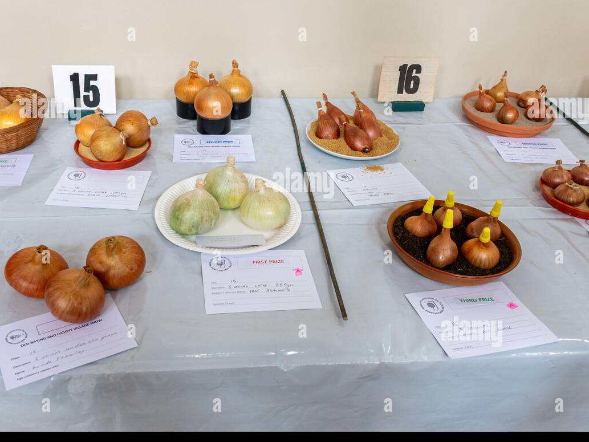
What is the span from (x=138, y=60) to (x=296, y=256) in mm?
879

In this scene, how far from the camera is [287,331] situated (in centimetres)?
83

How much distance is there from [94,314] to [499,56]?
144cm

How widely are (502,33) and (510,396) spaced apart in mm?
1173

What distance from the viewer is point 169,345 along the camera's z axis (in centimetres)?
80

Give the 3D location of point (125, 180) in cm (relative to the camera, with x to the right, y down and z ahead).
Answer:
(-37, -9, 115)

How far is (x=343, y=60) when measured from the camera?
1.58m

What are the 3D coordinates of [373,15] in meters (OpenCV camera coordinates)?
(0.23, -0.61, 1.51)

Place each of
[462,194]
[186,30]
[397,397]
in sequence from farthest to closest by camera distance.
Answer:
1. [186,30]
2. [462,194]
3. [397,397]

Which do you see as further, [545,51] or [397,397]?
[545,51]

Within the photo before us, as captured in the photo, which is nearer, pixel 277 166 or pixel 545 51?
pixel 277 166

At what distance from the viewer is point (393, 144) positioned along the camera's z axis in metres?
1.33

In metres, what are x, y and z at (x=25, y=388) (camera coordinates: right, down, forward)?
(-0.38, 0.24, 0.74)

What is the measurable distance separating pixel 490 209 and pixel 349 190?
317 mm

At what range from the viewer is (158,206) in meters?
1.04

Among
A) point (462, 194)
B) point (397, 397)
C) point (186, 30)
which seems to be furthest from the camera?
point (186, 30)

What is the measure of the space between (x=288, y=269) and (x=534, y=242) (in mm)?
521

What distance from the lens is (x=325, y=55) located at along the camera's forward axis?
1566 millimetres

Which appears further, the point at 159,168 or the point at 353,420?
the point at 159,168

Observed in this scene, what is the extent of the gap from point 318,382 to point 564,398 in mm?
444

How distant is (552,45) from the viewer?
1638 mm

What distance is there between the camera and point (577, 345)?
845mm
